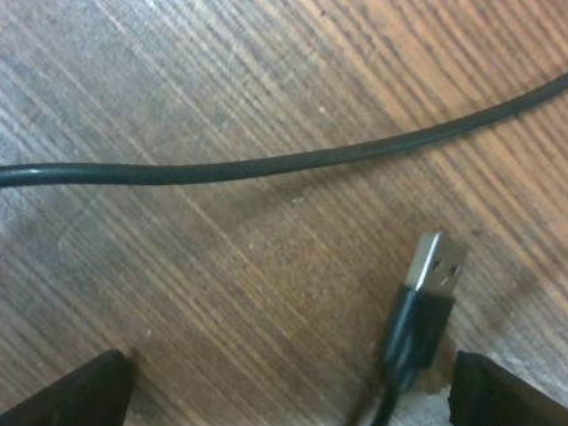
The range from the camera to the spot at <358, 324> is 99 millimeters.
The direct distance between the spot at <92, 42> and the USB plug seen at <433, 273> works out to 91 millimeters.
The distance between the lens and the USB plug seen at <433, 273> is 98 millimeters.
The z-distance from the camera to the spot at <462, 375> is 90 millimeters.
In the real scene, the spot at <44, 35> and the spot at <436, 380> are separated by 118 millimeters, point to point.
